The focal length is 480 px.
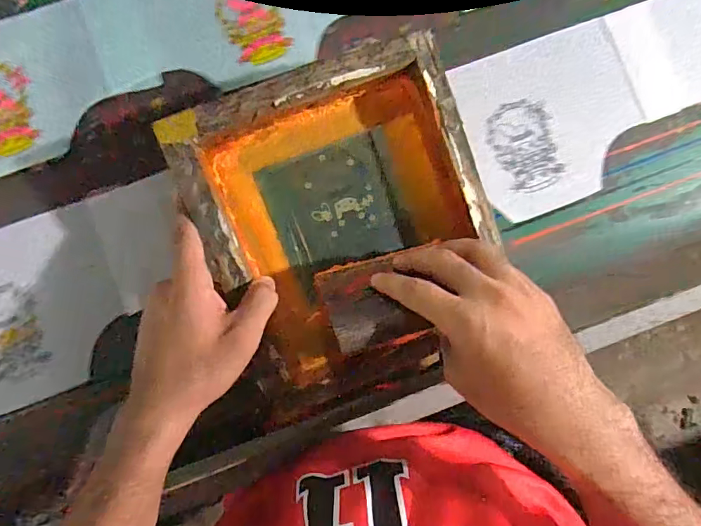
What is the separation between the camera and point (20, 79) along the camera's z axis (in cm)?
43.2

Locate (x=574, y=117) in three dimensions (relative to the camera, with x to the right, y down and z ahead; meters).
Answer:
(0.207, -0.134, 0.440)

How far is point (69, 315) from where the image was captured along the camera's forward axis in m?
0.424

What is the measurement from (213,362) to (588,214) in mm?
352

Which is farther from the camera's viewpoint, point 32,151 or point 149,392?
point 32,151

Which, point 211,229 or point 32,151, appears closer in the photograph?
point 211,229

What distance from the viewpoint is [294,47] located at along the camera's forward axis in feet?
1.436

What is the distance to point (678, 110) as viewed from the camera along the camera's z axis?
0.445 meters

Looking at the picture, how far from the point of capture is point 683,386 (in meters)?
1.383

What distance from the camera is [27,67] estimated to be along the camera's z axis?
433mm

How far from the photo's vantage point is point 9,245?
1.372 feet

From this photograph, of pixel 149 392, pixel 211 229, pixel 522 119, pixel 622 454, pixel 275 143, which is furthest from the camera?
pixel 522 119

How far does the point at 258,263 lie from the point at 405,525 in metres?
0.222

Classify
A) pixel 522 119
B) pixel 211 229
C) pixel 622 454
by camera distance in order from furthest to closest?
pixel 522 119, pixel 211 229, pixel 622 454

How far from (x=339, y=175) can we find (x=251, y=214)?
3.22 inches

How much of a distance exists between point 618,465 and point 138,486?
30.0 centimetres

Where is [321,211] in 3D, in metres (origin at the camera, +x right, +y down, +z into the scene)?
(-0.025, -0.044, 0.409)

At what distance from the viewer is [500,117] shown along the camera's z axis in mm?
442

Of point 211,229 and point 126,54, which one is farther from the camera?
point 126,54

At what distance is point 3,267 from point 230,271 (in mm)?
221

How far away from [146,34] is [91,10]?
55mm

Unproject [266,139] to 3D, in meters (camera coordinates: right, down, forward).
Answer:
(-0.070, -0.103, 0.397)

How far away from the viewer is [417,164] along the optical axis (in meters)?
0.409
